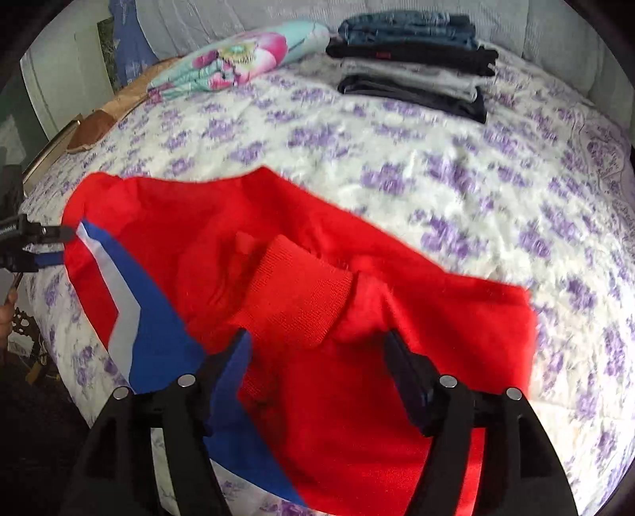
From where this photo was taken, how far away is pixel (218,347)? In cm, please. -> 12.3 cm.
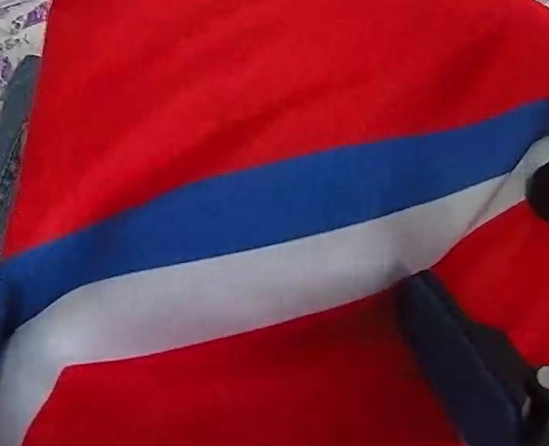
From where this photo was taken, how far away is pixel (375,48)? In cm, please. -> 12.6 cm.
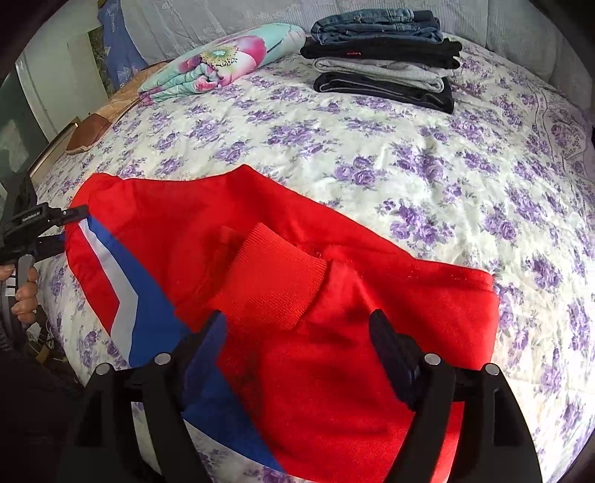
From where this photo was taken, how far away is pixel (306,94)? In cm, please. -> 33.6 cm.
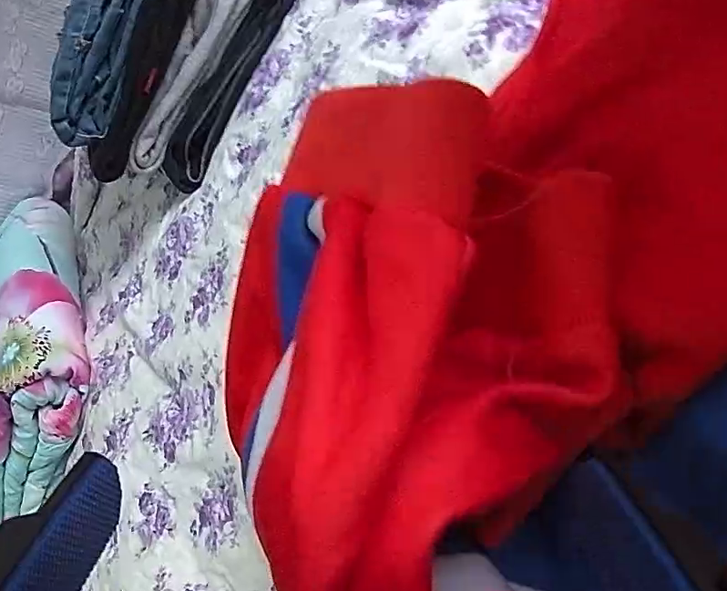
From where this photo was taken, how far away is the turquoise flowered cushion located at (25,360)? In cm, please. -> 49.3 cm.
